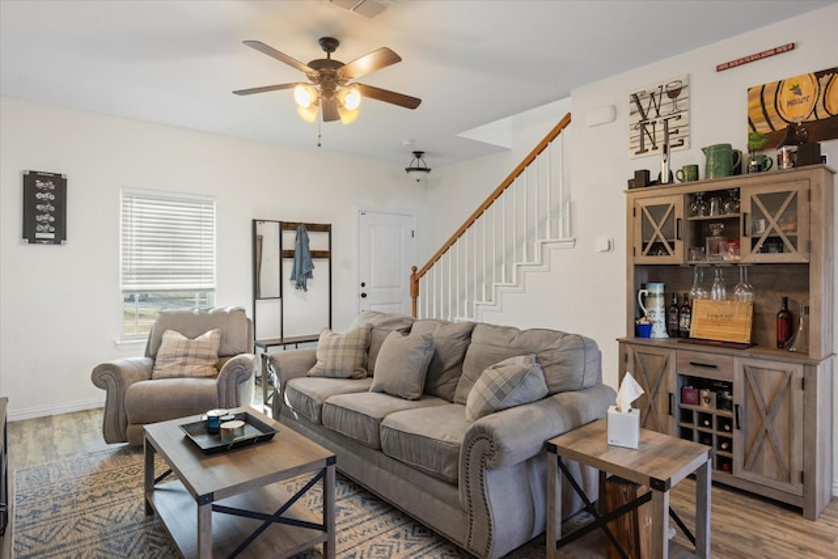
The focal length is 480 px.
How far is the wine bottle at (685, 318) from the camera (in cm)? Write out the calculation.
Edge pixels: (687, 293), (683, 338)
Real span ≈ 29.6 cm
Span in pixels = √((687 - 683)² + (338 - 293)²) = 45 px
Depth = focal length · real span / span in pixels = 480 · 29.6 / 45 = 315.7 cm
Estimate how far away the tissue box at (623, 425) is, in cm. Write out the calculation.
Edge pixels: (631, 408), (631, 449)
Real span ≈ 17.3 cm
Span in pixels = 449 - 408 = 41 px
Depth = focal length · real span / span in pixels = 480 · 17.3 / 41 = 202.5 cm
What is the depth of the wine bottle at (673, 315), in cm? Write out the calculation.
Edge pixels: (673, 293), (673, 337)
Real span ≈ 30.3 cm
Span in pixels = 337 - 293 = 44 px
Depth = focal length · real span / span in pixels = 480 · 30.3 / 44 = 330.5 cm
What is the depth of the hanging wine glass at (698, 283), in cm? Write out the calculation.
Edge pixels: (695, 265), (699, 298)
Real span ≈ 22.5 cm
Span in pixels = √((699 - 695)² + (298 - 265)²) = 33 px
Depth = focal length · real span / span in pixels = 480 · 22.5 / 33 = 327.3 cm
